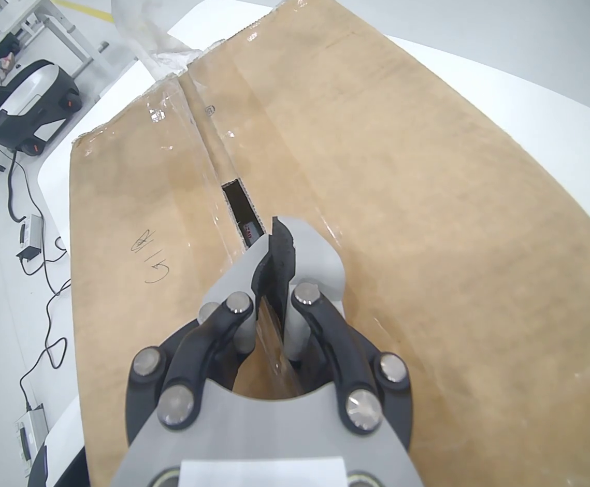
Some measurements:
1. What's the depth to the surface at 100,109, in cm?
49.3 centimeters
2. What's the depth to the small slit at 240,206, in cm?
14.1 centimeters
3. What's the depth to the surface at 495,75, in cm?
29.6 centimeters
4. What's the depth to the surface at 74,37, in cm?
136.7 centimeters
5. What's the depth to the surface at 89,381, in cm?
11.9 centimeters
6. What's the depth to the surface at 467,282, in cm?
10.0 centimeters
